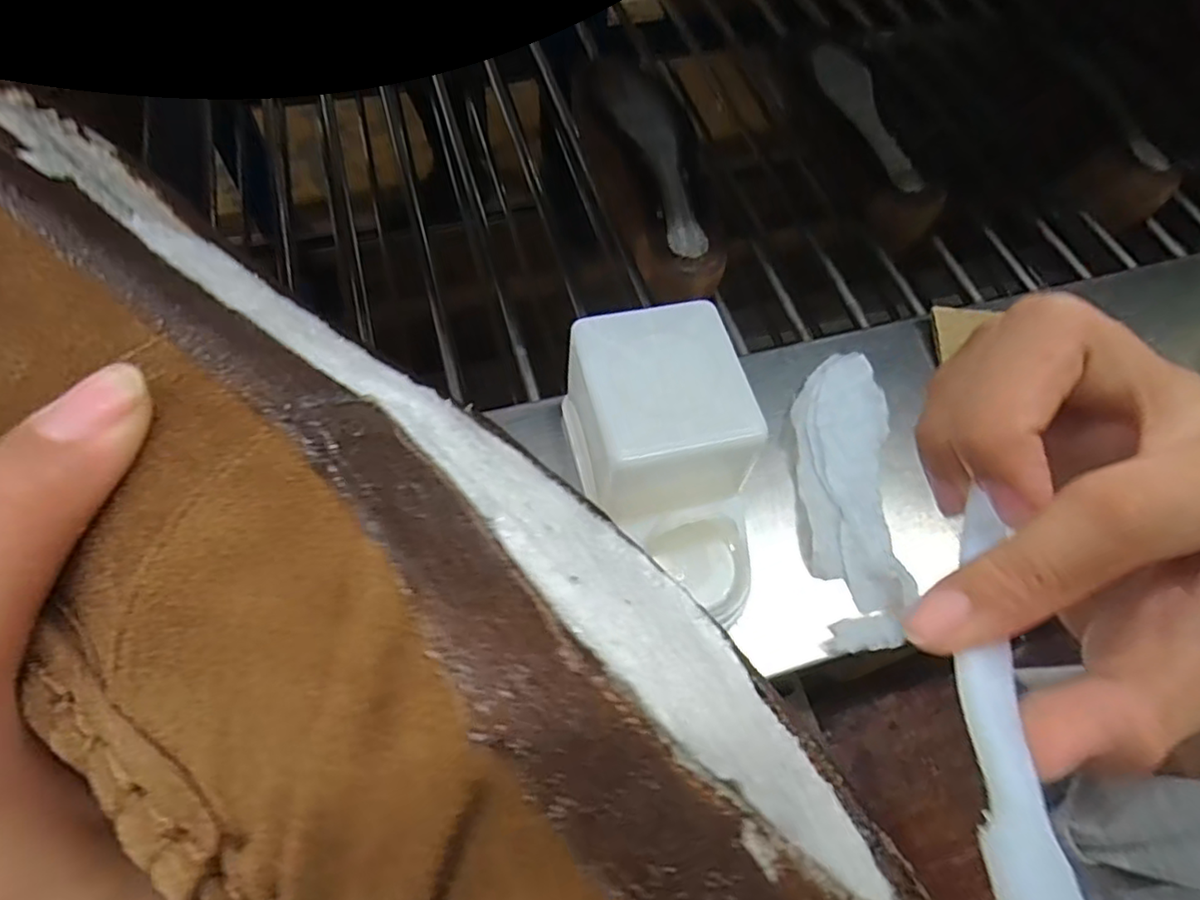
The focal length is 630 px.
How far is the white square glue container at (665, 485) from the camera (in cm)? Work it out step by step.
Endpoints: (631, 310), (729, 628)
True size ≈ 21.2 cm
Size in the image = √((729 − 631)² + (628 − 310)²) = 333 px
Depth = focal length × true size ÷ size in the image = 630 × 21.2 ÷ 333 = 40.1 cm
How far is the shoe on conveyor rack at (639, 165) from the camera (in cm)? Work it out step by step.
Endpoints: (615, 56), (679, 302)
True size ≈ 23.9 cm
Size in the image = √((679 − 615)² + (302 − 56)²) = 254 px
Depth = focal length × true size ÷ size in the image = 630 × 23.9 ÷ 254 = 59.3 cm
